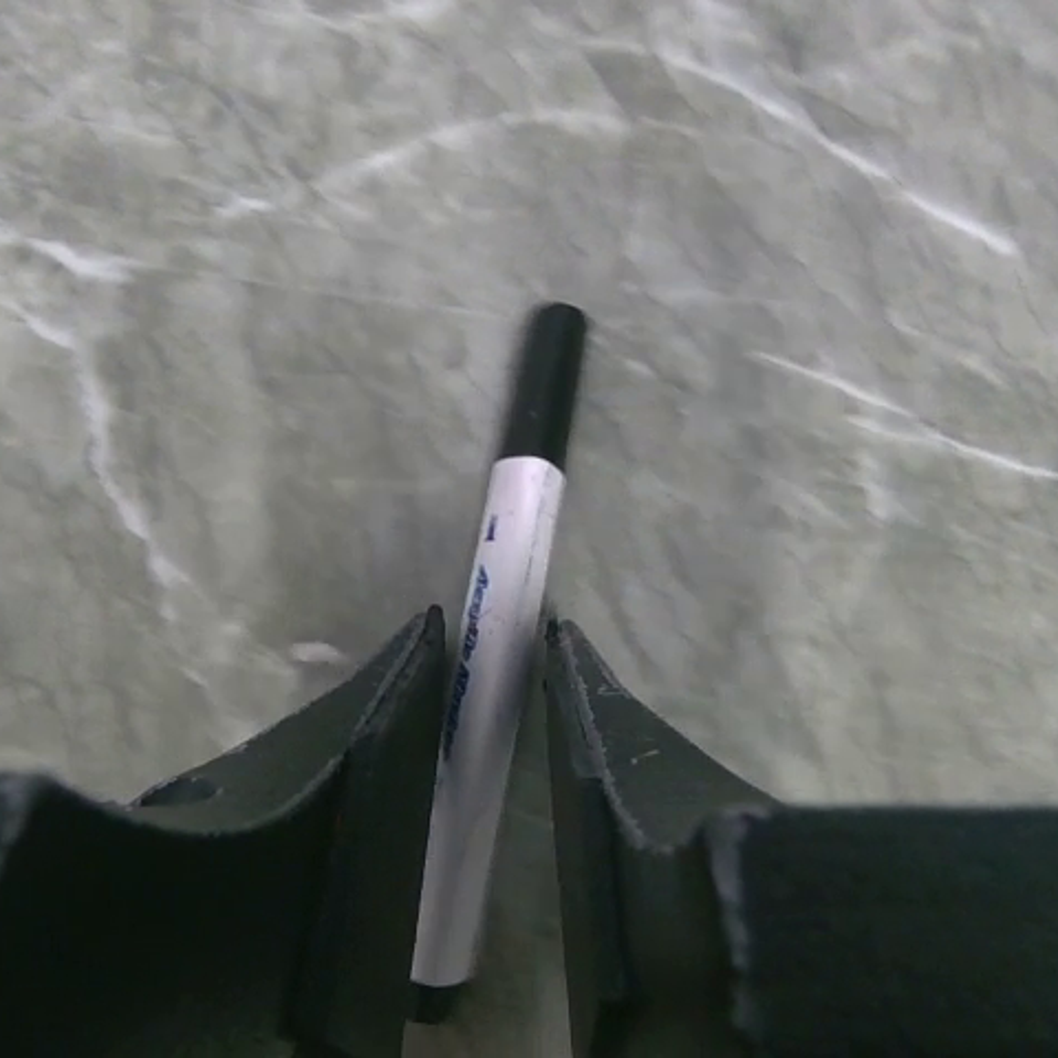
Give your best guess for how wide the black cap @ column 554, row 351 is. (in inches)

0.5 in.

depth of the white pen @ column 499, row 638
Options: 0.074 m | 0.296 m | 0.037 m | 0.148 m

0.148 m

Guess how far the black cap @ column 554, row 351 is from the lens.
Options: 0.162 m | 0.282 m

0.162 m

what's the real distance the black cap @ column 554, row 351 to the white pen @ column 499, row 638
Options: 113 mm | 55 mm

55 mm

